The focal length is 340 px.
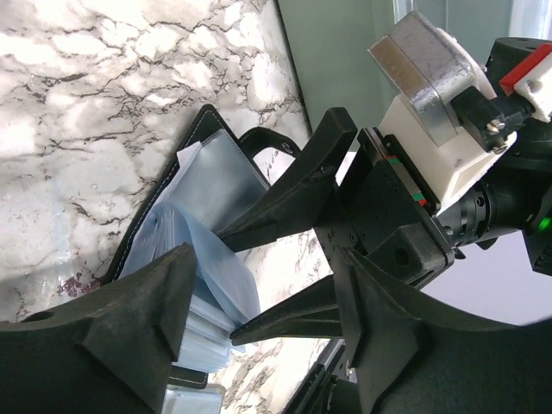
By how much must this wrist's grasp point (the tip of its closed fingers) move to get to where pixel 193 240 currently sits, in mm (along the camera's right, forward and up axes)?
(-38, 27, 4)

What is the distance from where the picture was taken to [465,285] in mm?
646

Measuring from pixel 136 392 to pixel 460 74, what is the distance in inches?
5.58

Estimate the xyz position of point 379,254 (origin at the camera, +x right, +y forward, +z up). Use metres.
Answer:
(0.047, 0.157, -0.020)

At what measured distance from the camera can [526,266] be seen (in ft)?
1.941

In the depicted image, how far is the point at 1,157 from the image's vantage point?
126mm

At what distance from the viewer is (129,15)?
0.174 m

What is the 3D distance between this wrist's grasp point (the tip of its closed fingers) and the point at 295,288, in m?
0.237

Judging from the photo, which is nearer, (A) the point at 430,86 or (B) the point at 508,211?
(A) the point at 430,86

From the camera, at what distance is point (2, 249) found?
127 millimetres

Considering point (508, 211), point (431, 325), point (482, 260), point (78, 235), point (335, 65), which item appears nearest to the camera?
point (431, 325)

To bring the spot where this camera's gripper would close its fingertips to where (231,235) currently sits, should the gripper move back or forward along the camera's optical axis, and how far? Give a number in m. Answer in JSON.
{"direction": "forward", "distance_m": 0.067}

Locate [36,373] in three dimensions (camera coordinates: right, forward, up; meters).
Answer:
(-0.040, 0.056, -0.027)

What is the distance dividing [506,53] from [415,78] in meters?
0.088

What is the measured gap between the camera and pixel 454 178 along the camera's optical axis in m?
0.151

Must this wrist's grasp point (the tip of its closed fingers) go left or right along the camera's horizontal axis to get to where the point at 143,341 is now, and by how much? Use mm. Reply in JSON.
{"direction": "left", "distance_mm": 31}

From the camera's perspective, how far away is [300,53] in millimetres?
334

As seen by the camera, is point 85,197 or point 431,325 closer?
point 431,325

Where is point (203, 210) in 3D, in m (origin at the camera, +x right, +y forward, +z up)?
(-0.051, 0.229, 0.001)

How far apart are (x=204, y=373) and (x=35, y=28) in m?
0.205

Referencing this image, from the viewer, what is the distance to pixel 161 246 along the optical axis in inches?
6.83

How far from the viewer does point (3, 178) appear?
0.416 ft

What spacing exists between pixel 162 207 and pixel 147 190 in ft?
0.042

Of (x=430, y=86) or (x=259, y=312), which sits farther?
(x=259, y=312)

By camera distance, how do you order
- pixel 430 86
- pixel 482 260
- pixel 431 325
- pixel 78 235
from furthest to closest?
1. pixel 482 260
2. pixel 78 235
3. pixel 430 86
4. pixel 431 325

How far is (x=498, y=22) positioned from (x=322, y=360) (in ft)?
1.378

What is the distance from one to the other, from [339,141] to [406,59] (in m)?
0.059
